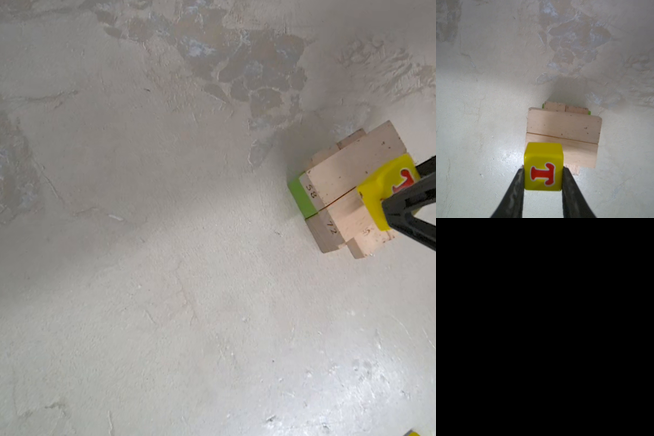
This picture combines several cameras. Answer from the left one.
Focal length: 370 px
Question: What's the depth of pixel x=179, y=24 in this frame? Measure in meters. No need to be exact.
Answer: 0.30 meters.

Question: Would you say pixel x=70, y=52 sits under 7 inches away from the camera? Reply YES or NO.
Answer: NO.

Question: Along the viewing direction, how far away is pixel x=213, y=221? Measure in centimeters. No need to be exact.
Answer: 28 centimeters.

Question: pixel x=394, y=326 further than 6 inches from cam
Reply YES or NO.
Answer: YES.

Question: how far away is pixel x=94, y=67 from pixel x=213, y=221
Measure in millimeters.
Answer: 135 millimeters.

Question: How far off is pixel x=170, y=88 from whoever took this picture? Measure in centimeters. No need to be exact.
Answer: 29 centimeters.

